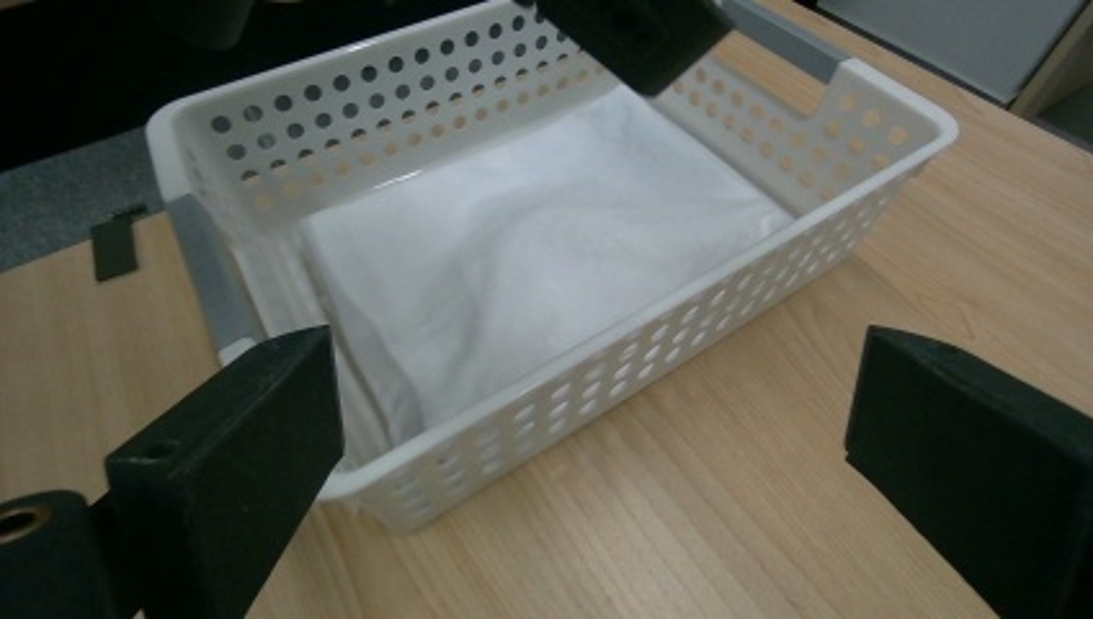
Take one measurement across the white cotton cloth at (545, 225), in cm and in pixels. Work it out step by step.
Real size ~ 22.8 cm
Edges: (341, 339), (695, 142)
Size in pixels = sqrt((695 - 341)**2 + (339 - 142)**2) = 405 px
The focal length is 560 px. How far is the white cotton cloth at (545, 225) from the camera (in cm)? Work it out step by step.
Distance from the camera = focal length * real size / size in pixels = 560 * 22.8 / 405 = 31.5 cm
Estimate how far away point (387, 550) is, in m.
0.217
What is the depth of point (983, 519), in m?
0.070
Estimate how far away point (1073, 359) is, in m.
0.263
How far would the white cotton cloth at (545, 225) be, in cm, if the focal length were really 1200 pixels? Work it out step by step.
Distance from the camera = focal length * real size / size in pixels = 1200 * 22.8 / 405 = 67.6 cm
